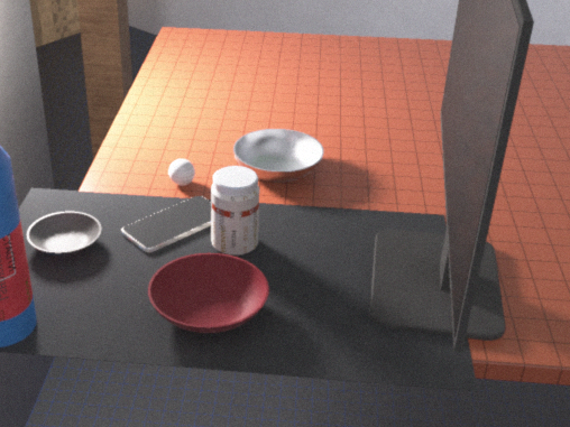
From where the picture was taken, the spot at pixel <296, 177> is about one hundred thirty-one centimetres away.
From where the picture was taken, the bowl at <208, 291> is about one hundred nine centimetres away.
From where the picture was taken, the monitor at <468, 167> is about eighty-eight centimetres away.
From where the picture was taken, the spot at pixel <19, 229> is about ninety-four centimetres away.
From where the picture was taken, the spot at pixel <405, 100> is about one hundred sixty-three centimetres away.
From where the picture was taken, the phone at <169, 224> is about one hundred twenty-one centimetres away.
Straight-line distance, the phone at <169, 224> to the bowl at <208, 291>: seventeen centimetres.
